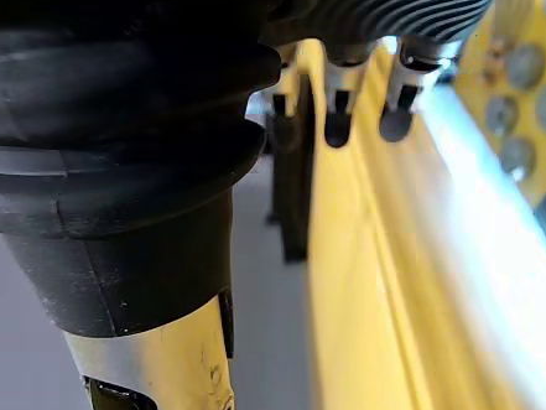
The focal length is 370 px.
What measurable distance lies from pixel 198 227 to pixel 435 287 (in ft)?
0.526

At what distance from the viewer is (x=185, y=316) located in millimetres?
72

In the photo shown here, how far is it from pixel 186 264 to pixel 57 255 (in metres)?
0.020

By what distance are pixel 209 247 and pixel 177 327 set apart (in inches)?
0.66

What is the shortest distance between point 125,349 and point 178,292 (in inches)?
0.56

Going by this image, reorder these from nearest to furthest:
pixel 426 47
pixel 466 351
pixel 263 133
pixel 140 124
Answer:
1. pixel 140 124
2. pixel 263 133
3. pixel 426 47
4. pixel 466 351

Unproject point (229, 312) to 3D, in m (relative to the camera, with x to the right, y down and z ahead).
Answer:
(-0.010, 0.024, 0.085)

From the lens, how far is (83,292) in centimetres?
6.4

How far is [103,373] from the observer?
0.073 m

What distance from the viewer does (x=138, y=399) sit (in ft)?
0.245

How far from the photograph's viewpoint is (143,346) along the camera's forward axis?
71mm

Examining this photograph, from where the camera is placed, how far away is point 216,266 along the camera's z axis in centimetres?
7.4

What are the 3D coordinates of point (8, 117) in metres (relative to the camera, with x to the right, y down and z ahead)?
(-0.034, -0.011, 0.049)

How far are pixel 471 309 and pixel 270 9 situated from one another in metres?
0.180

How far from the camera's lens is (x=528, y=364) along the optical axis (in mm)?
179

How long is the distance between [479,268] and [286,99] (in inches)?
5.92

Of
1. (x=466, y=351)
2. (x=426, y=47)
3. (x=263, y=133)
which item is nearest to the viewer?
(x=263, y=133)

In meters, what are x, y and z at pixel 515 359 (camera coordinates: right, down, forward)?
(0.115, 0.073, 0.175)

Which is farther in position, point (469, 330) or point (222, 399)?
point (469, 330)

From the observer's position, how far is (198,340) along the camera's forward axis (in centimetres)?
7.6

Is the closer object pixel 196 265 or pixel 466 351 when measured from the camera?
pixel 196 265

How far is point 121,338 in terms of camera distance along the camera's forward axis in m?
0.069

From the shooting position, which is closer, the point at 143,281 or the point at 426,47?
the point at 143,281
